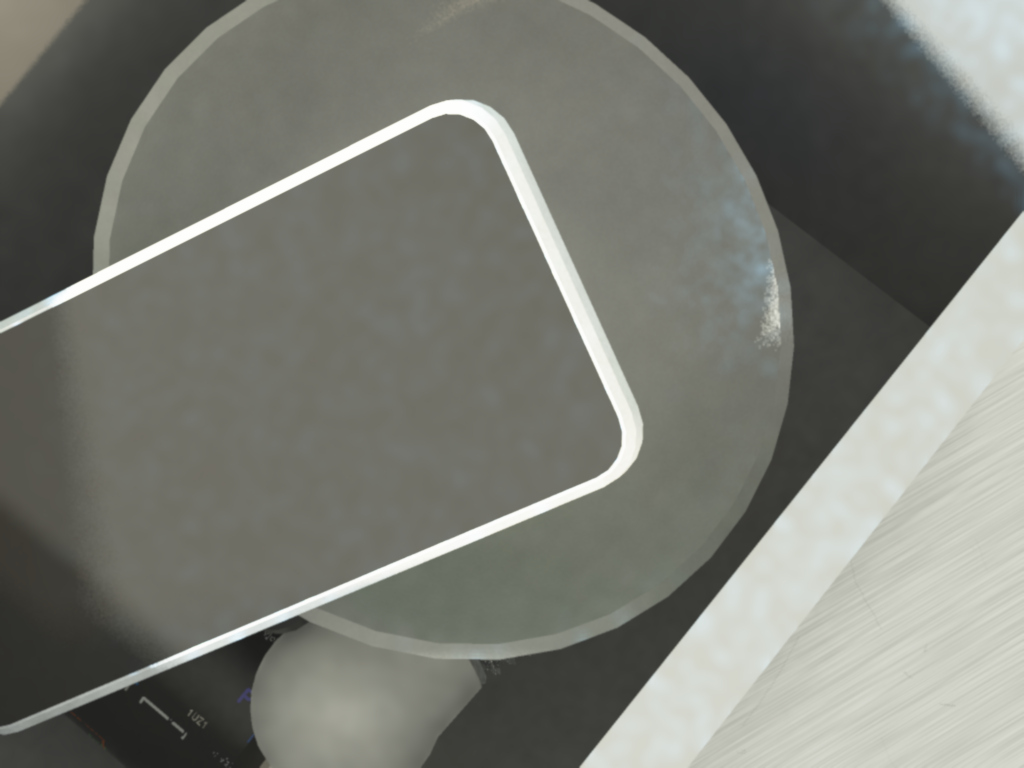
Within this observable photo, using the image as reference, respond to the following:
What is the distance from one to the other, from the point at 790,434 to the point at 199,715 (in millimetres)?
184

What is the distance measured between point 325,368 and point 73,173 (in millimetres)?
130

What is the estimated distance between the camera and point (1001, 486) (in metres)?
0.583

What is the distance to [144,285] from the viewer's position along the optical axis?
38.5 cm

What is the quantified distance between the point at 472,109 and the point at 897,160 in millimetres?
185

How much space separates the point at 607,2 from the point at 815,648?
18.2cm

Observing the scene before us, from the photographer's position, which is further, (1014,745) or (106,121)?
(1014,745)

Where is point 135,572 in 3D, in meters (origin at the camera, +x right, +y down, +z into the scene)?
(-0.070, 0.035, 0.395)

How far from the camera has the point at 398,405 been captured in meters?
0.374

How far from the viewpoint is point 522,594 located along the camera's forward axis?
43.5 cm

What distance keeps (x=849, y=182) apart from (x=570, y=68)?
0.376ft

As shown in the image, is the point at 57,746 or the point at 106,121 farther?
the point at 57,746

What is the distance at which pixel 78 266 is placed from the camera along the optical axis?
52.0 centimetres

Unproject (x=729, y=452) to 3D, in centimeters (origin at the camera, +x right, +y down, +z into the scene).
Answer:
(4.6, 1.4, 44.7)

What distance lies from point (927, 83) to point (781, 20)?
43mm

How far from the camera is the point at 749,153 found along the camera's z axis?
1.898 ft

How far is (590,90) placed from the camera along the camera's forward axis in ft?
1.523

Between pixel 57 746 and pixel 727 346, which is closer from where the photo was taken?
pixel 727 346

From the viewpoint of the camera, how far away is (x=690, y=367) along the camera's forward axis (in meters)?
0.462

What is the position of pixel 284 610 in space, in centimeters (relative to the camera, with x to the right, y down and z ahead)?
(-4.2, 4.1, 38.7)

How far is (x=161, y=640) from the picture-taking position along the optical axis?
0.395m
